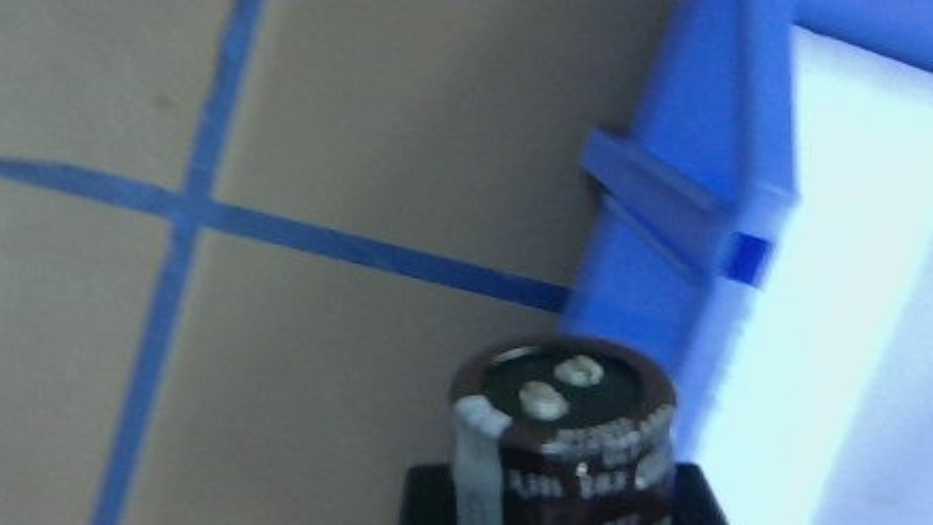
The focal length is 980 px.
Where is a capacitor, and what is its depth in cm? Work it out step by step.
Position in the image: (562, 468)
Edges: (457, 503), (670, 503)
Size in pixels = 670 - 457 = 213 px
Real size ≈ 2.9 cm
Distance from the camera = focal length × real size / size in pixels = 980 × 2.9 / 213 = 13.3 cm
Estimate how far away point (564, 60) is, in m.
0.334
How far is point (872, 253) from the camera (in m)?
0.354
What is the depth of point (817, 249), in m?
0.351
